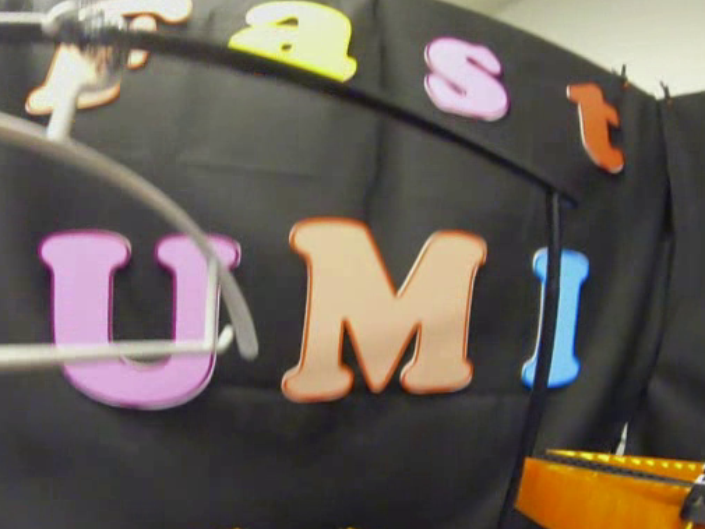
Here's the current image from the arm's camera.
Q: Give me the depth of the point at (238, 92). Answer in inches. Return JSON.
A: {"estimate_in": 25.4}
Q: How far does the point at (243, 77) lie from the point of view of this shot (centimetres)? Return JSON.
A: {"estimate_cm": 65.0}
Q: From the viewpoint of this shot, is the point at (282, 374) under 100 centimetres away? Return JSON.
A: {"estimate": true}
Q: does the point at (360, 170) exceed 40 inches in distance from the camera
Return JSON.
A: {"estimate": false}
